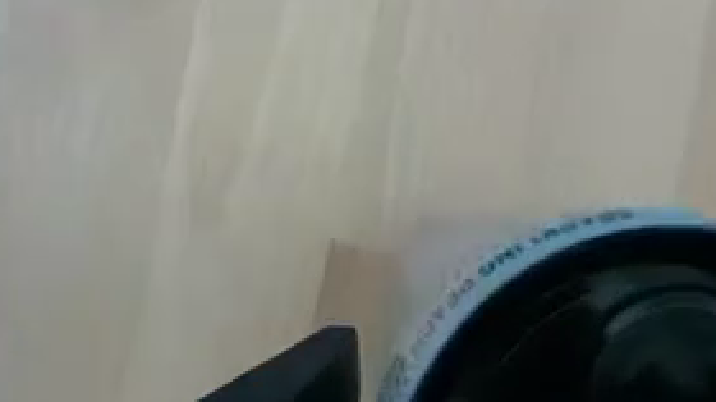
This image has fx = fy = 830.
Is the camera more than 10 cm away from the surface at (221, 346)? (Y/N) Y
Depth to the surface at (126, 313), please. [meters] 0.233 m
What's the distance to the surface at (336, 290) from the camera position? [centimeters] 23.2 cm
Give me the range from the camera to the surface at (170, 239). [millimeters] 233 mm
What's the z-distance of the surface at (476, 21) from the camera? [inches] 9.1 in
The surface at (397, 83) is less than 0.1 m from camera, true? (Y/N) N
